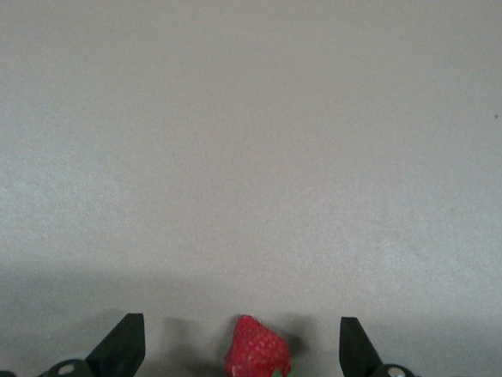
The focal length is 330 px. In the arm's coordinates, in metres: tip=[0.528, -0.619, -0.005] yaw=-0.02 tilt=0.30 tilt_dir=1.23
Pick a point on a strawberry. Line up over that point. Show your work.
Strawberry: pixel (257, 360)
Going straight down, the gripper lands at: (242, 335)
Error right in the picture ≈ 0.006 m
Error up in the picture ≈ -0.008 m
Picture right, in the arm's axes = (cos(yaw), sin(yaw)) = (cos(-0.02), sin(-0.02)) = (1.000, -0.020)
Picture up, in the arm's axes = (-sin(yaw), cos(yaw)) = (0.020, 1.000)
Move = error right × picture right + error up × picture up = 0.006 × (1.000, -0.020) + (-0.008) × (0.020, 1.000) = (0.006, -0.008) m
Goal = tip + move = (0.528, -0.619) + (0.006, -0.008) = (0.534, -0.627) m
Length of the move = √(0.006² + (-0.008)²) = 0.010 m
Already lined up (within 0.02 m)? 0.010 < 0.02, so yes
